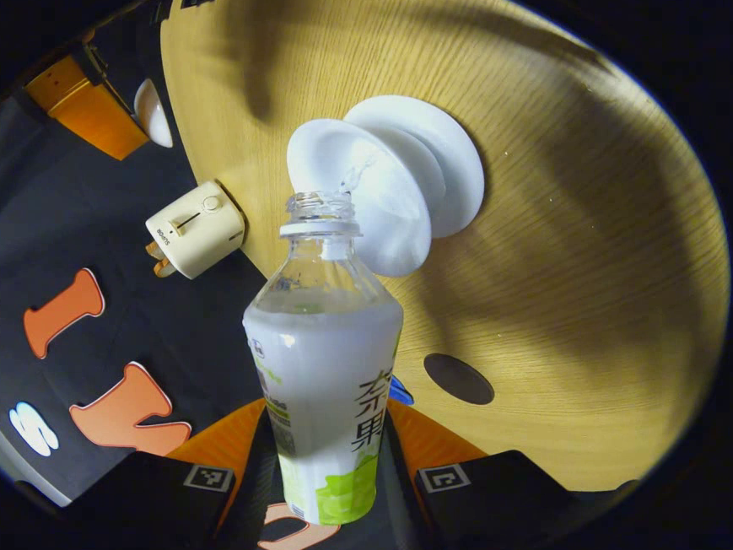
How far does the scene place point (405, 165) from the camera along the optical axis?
8.5 centimetres

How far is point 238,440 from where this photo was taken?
7.7 cm

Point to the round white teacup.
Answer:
(358, 196)

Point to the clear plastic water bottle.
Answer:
(322,361)

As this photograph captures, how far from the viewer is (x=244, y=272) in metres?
0.63

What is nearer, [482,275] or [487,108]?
[487,108]

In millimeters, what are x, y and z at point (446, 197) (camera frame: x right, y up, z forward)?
(40, 43, 124)

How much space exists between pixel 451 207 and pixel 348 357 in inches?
3.75

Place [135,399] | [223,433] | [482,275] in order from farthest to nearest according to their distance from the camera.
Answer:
[135,399] > [482,275] > [223,433]

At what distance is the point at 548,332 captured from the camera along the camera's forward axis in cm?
13.9

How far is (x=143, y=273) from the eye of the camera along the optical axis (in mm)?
482

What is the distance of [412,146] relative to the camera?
0.10 meters

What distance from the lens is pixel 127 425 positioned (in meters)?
0.35

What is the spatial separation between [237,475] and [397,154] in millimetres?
132

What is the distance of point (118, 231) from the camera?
44.9 centimetres

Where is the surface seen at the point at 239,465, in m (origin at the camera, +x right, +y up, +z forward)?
(-0.040, -0.073, 0.062)

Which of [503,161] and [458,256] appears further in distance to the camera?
[458,256]

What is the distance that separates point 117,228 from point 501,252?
762 millimetres

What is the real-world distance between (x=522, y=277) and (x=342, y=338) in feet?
0.38
